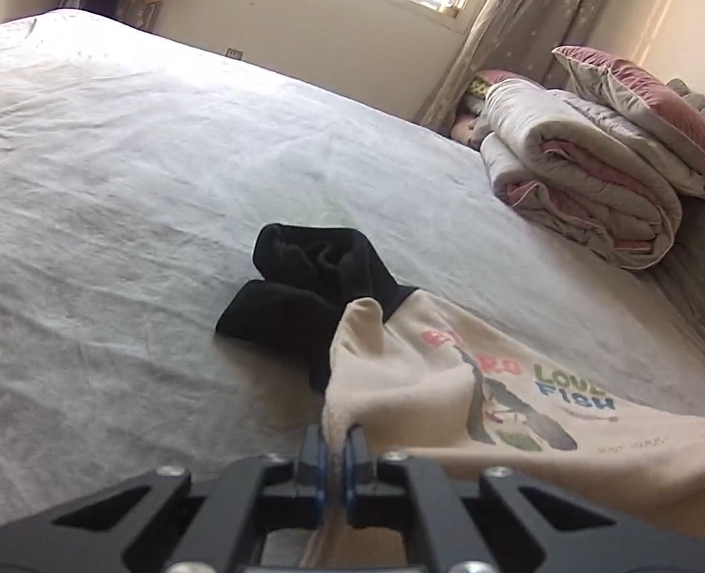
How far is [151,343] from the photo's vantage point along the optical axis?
11.95 inches

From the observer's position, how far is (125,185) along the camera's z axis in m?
0.463

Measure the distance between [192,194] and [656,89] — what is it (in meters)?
1.100

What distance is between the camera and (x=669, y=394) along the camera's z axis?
0.597 m

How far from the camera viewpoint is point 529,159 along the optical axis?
1.020m

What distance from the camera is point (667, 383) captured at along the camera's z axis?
0.623 meters

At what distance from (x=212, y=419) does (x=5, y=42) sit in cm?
114.0

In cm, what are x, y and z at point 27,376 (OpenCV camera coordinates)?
(-19.3, 5.0, 23.5)

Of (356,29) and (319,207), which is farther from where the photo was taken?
(356,29)

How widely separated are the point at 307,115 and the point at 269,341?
81.0 cm

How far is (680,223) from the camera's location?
3.425 feet

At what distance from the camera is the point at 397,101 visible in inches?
94.87

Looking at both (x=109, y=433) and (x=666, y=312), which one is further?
(x=666, y=312)

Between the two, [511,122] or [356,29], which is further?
[356,29]

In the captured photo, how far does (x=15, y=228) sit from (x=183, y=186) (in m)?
0.210

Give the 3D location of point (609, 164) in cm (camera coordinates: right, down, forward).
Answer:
(61.1, -29.9, 100.5)

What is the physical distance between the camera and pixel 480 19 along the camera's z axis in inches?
80.84
